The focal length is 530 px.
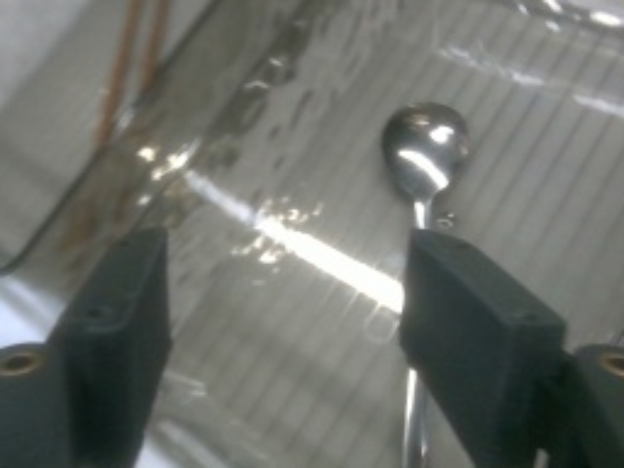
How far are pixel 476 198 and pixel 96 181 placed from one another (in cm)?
15.9

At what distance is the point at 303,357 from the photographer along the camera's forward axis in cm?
22.5

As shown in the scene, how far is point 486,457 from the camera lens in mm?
80

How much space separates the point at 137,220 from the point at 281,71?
0.113 metres

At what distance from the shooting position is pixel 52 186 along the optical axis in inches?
10.79

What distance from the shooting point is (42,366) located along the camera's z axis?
62mm

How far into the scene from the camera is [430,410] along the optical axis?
0.694 ft

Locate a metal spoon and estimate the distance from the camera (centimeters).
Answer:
[425, 145], 24.5 centimeters

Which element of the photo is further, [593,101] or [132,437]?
[593,101]

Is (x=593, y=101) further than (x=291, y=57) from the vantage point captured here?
No

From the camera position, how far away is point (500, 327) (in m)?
0.076

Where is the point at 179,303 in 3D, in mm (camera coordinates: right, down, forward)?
(-62, 32, 241)

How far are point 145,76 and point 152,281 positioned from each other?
9.45 inches

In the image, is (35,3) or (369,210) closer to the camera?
(369,210)

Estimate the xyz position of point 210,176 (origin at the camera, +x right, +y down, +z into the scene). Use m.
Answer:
(-0.051, -0.029, 0.260)

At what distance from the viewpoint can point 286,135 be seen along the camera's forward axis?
0.266 m

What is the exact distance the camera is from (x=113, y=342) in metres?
0.065

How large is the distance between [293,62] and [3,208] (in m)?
0.178
